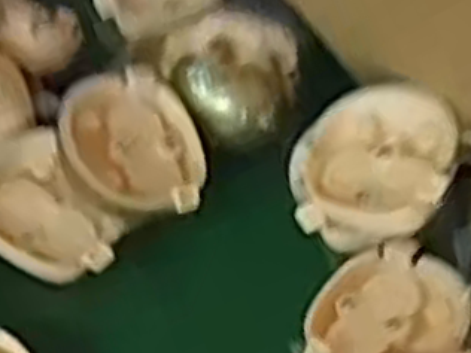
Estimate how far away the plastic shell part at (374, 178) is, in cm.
34.4
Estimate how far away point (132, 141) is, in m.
0.343
